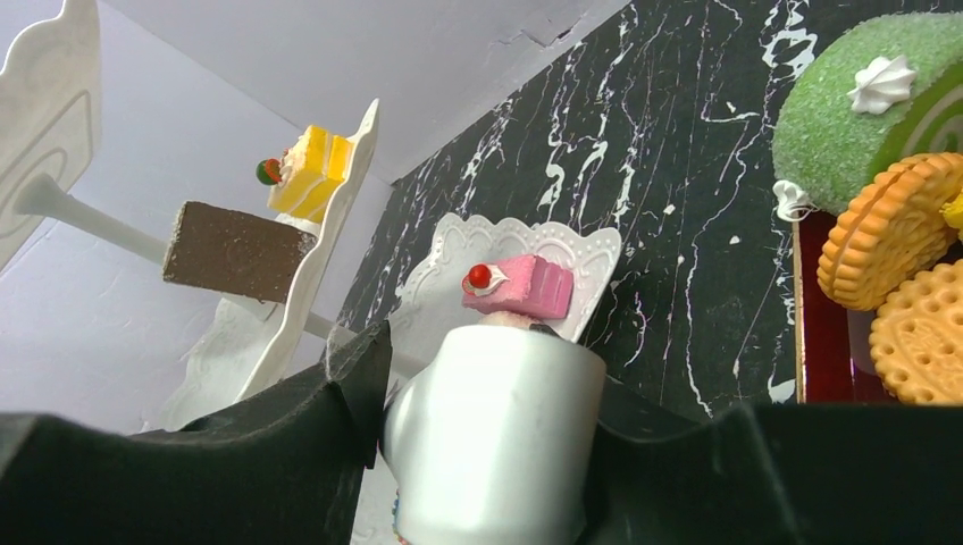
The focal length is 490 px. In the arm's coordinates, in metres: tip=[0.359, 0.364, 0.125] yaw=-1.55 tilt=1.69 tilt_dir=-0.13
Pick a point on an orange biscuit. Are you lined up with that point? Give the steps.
Orange biscuit: at (890, 235)
Spot straight below the gripper: (671, 454)
Gap right in the image ~ 0.101 m
Gap up in the image ~ 0.000 m
Image right, in the arm's axes = (cos(yaw), sin(yaw)) = (cos(-1.55), sin(-1.55)) = (0.021, -1.000)
Image up, in the arm's axes = (-sin(yaw), cos(yaw)) = (1.000, 0.021)
Move = gap right * image right + gap up * image up = 0.101 * (0.021, -1.000) + 0.000 * (1.000, 0.021) = (0.002, -0.101) m
Goal = tip + move = (0.359, 0.364) + (0.002, -0.101) = (0.361, 0.263) m
Distance to move = sqrt(0.002**2 + (-0.101)**2) = 0.101 m
Lined up (within 0.02 m)? 0.101 >= 0.02, so no
